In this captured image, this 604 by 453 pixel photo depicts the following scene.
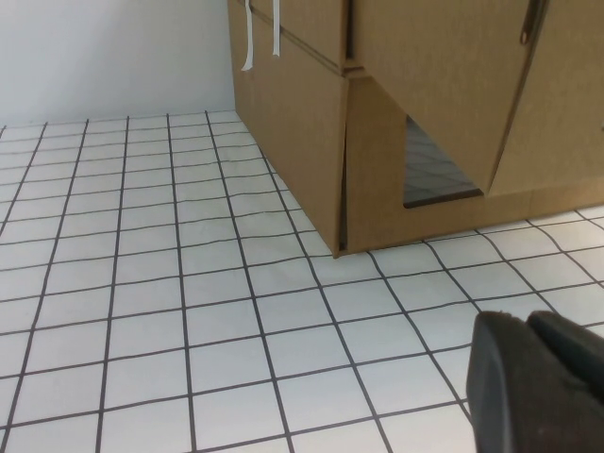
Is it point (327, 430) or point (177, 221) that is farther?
point (177, 221)

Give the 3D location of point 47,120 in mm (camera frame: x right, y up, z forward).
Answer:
(-307, 135, 694)

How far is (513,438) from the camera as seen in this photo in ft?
0.241

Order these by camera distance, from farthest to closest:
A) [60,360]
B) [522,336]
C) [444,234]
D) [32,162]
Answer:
[32,162] > [444,234] > [60,360] > [522,336]

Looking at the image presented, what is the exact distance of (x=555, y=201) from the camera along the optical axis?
48.3 cm

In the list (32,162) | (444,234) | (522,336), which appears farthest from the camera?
(32,162)

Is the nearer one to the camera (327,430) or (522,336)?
(522,336)

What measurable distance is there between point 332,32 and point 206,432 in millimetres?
244

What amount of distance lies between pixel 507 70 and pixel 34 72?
59.9 cm

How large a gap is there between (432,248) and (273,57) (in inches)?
8.40

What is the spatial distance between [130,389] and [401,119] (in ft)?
0.792

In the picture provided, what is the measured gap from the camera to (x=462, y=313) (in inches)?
14.90

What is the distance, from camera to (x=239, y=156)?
61.5 cm

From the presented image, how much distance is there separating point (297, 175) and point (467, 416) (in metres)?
0.259

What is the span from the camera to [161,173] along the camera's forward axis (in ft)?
1.916

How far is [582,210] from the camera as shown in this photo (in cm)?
49.3

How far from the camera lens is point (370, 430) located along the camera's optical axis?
300 millimetres

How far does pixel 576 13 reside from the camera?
20.3 centimetres

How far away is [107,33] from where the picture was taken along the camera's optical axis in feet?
2.138

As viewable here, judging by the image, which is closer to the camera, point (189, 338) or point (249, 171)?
point (189, 338)

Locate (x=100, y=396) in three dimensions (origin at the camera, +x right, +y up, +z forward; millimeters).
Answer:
(-115, -93, 327)

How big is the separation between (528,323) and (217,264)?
0.343 metres

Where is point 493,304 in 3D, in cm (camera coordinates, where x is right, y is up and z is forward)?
(12.7, -4.8, 38.7)
